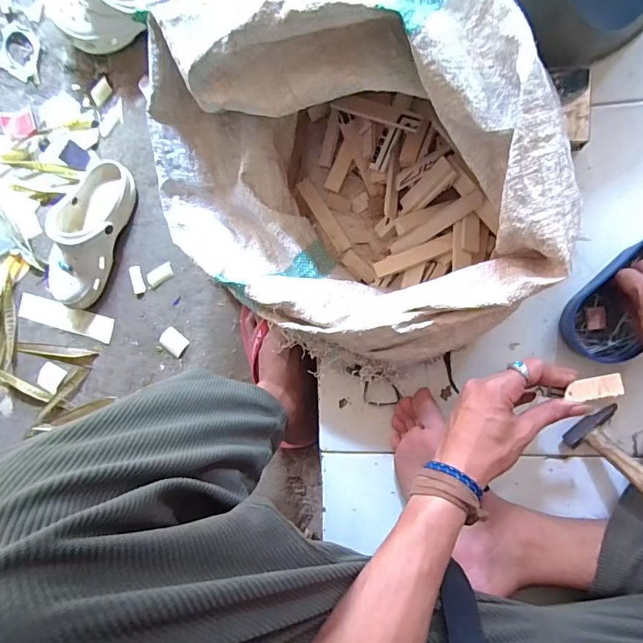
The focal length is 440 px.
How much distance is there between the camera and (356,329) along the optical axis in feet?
1.388

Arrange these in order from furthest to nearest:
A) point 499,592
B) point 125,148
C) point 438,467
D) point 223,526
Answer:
point 125,148
point 499,592
point 438,467
point 223,526

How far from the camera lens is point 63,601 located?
0.588ft

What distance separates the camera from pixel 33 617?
16.9 cm

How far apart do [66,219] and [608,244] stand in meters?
0.763

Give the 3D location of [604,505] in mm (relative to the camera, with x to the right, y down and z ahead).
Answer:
(319, 209, 472)

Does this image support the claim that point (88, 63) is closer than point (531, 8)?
No

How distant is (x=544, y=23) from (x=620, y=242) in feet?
0.782

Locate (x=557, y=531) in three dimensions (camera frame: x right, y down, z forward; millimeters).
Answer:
(253, 226, 446)

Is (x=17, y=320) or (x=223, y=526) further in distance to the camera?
(x=17, y=320)

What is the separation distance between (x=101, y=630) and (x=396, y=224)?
44.5 centimetres

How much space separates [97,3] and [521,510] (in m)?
0.881

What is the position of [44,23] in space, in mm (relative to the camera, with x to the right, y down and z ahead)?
(-454, -484, 770)

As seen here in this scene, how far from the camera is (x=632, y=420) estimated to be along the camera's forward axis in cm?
48.7

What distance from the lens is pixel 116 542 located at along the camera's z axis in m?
0.211

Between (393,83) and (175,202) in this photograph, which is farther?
(175,202)

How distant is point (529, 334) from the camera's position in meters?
0.508

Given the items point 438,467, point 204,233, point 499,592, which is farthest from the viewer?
point 204,233

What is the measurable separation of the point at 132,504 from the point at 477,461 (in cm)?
27.0

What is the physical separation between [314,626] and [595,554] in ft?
1.032

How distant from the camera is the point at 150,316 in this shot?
72.4 cm

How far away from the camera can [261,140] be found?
0.492m

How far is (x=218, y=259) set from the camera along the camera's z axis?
1.648ft
